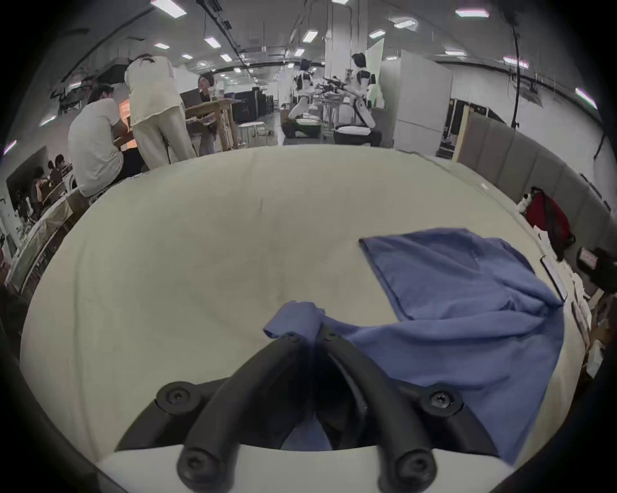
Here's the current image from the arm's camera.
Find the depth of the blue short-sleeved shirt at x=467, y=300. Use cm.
16.3 cm.
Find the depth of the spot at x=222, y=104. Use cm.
101.2 cm.
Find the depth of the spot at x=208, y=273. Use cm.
20.0 cm.
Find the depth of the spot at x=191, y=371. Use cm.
11.8 cm.
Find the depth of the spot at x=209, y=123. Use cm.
149.6 cm.
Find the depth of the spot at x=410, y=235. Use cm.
26.1 cm.
